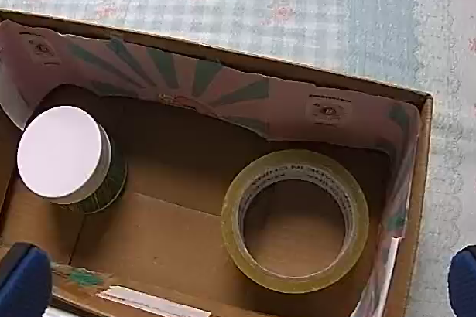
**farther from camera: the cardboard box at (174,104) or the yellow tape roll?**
Looks like the cardboard box.

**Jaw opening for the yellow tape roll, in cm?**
I'd estimate 9.5cm.

